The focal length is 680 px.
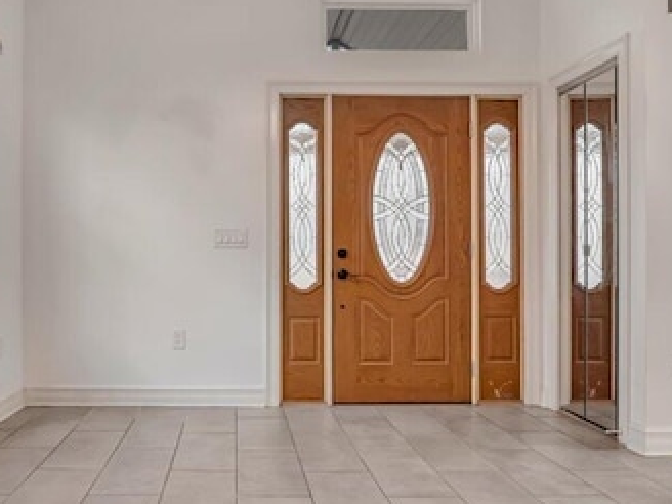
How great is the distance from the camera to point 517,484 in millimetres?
3132

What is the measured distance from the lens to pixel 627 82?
3858mm

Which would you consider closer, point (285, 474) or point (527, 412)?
point (285, 474)

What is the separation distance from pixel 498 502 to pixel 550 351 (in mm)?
2074

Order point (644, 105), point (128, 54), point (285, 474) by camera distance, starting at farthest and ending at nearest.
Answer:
1. point (128, 54)
2. point (644, 105)
3. point (285, 474)

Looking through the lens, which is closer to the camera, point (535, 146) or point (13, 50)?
point (13, 50)

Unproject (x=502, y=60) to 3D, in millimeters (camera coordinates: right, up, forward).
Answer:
(1120, 1315, 4869)

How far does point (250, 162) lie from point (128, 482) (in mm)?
2332

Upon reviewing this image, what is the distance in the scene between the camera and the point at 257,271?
4.55m

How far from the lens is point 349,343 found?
4.77m

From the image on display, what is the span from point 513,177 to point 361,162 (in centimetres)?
107

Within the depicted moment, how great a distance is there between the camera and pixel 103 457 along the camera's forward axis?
128 inches

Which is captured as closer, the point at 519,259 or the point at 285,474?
the point at 285,474

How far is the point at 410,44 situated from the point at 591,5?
115 centimetres

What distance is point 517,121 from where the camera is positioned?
499 centimetres

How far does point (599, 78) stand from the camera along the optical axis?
4208 mm

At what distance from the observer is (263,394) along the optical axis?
4569mm

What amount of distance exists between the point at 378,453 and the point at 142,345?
1802 mm

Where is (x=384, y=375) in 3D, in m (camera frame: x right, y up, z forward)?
(0.31, -0.86, 4.81)

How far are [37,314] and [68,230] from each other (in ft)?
1.97

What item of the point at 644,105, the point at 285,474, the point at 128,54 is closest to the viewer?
the point at 285,474

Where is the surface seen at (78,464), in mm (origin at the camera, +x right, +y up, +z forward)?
(-1236, -1022, 3140)

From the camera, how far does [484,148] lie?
495 centimetres
